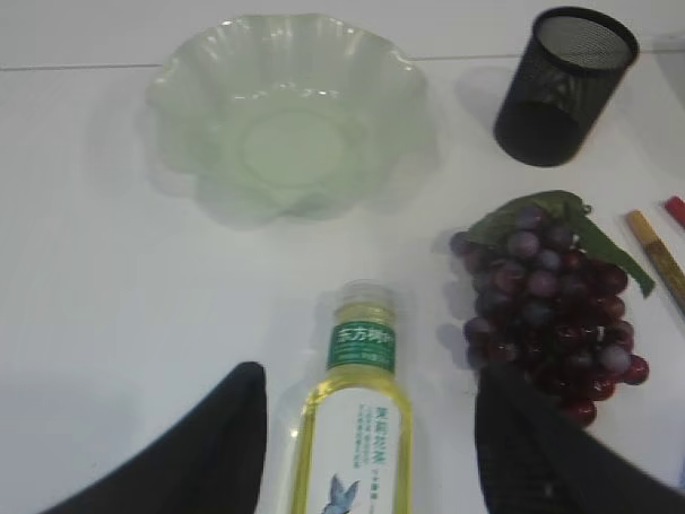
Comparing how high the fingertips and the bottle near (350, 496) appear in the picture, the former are higher.
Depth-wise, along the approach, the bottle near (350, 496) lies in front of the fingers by 10.0 centimetres.
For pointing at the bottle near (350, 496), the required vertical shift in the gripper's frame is down.
